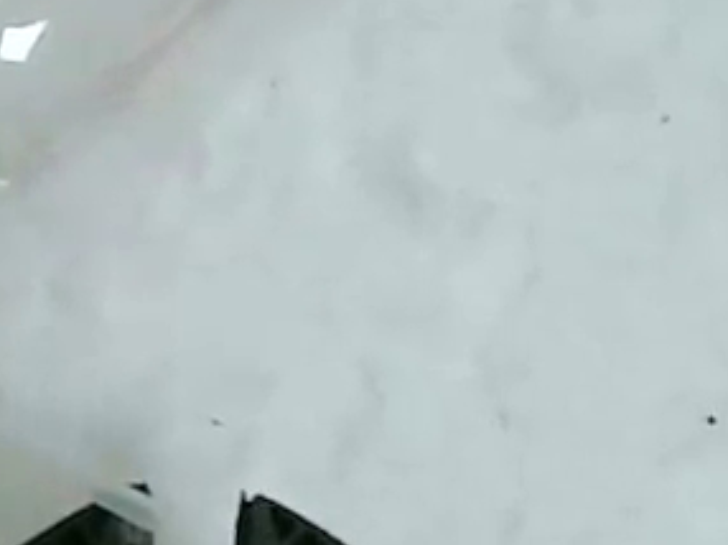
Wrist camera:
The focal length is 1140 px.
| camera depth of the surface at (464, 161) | 17 cm. |
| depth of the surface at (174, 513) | 15 cm. |
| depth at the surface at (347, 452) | 15 cm. |
